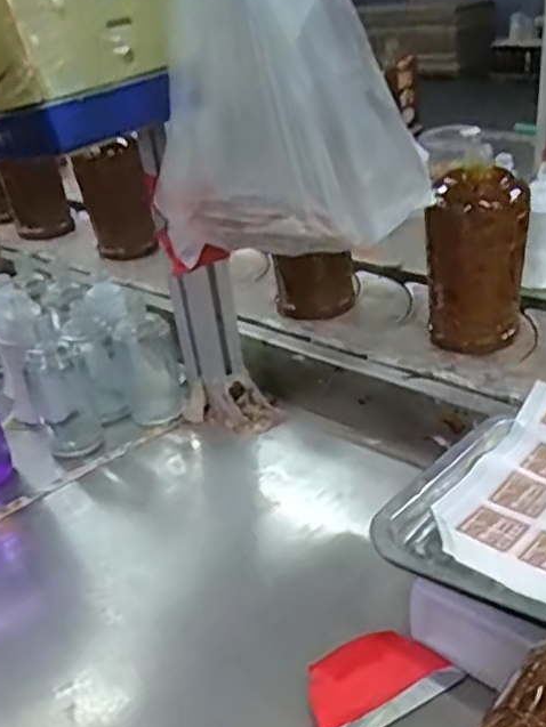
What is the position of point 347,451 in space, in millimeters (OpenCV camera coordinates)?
(69, 83, 660)

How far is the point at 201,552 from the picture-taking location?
69.6cm

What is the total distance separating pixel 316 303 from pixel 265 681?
1.355ft

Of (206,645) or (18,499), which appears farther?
(206,645)

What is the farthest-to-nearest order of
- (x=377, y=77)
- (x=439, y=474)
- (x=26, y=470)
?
(x=26, y=470), (x=377, y=77), (x=439, y=474)

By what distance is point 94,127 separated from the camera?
1.663 ft

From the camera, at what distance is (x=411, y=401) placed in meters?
0.67

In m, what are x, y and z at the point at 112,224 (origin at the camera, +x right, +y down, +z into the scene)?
(-0.212, -0.177, 1.047)

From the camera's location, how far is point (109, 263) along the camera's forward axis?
1.07 m

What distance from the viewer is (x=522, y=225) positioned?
673 millimetres

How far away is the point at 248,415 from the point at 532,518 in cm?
31.6

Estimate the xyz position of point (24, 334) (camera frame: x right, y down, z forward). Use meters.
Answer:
(-0.215, -0.019, 0.668)

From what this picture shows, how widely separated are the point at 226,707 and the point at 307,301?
44.4 cm

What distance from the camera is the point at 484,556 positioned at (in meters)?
0.42

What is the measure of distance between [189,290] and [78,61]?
226 millimetres

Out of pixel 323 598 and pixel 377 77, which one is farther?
pixel 323 598

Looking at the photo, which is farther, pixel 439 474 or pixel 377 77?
pixel 377 77

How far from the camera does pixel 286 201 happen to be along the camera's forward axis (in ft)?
1.81

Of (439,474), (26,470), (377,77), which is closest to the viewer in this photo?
(439,474)

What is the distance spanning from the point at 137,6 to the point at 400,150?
0.21 m

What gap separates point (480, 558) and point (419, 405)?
0.27 meters

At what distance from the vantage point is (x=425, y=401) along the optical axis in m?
0.67

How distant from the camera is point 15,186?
4.133 ft
